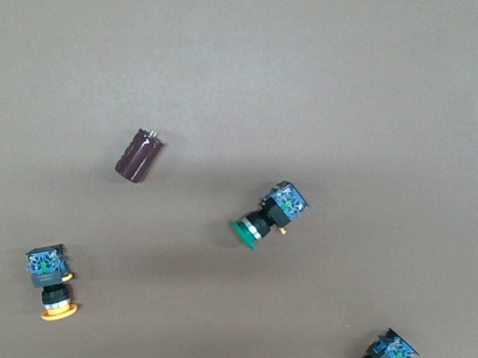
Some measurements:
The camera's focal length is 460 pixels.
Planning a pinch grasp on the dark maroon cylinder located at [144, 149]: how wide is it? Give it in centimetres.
3.0 centimetres

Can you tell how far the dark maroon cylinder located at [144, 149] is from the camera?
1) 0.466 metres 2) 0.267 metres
1

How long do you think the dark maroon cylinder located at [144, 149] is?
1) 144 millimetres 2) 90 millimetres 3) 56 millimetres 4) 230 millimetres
3

